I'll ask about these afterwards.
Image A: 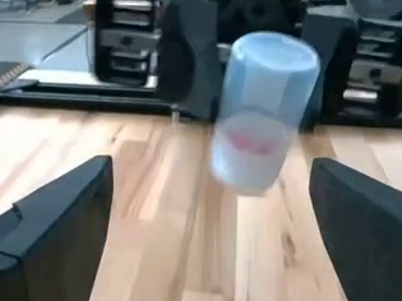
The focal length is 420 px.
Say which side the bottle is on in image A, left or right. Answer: right
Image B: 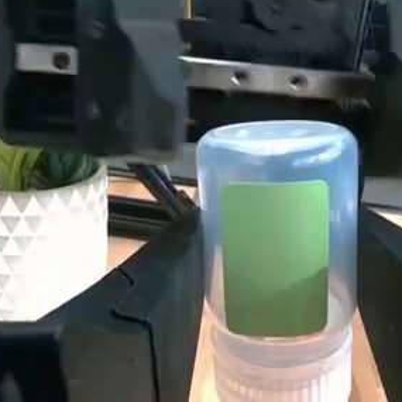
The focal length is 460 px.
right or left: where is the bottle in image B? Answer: right
